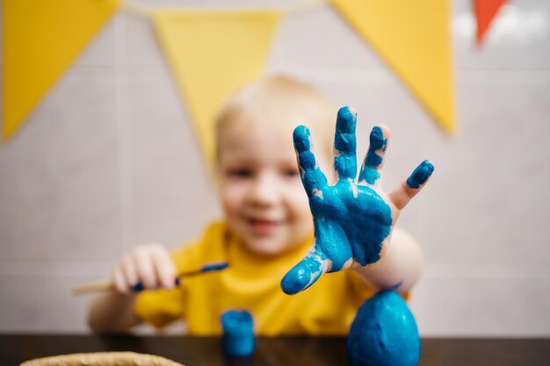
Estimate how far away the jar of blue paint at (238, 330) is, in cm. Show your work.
Endpoints: (238, 309), (238, 357)
True size ≈ 6.0 cm
Size in the image = 357 − 309 = 48 px
Focal length ≈ 420 px
Depth = focal length × true size ÷ size in the image = 420 × 6.0 ÷ 48 = 52.5 cm
